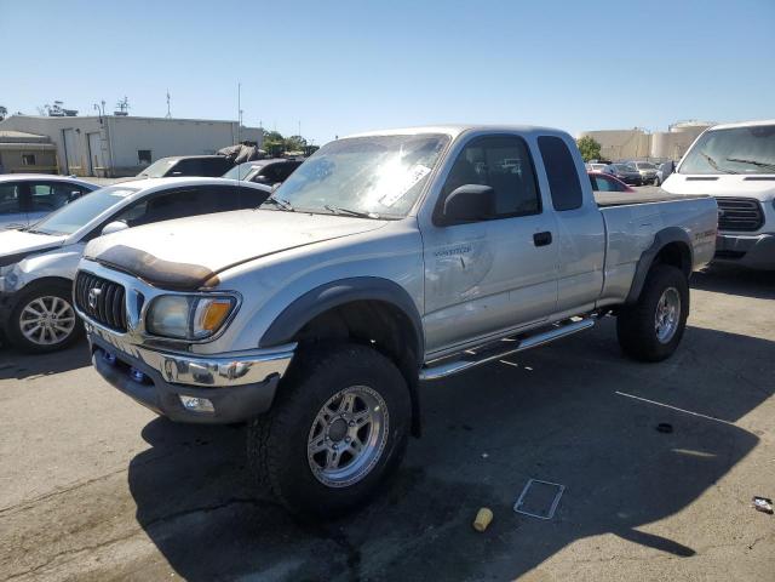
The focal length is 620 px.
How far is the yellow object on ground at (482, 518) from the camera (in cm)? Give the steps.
Edges: (488, 507), (478, 531)
True size ≈ 13.2 cm
Apparent size = sqrt((488 - 478)^2 + (531 - 507)^2) = 26 px
Depth = focal length * true size / apparent size = 620 * 13.2 / 26 = 314.8 cm
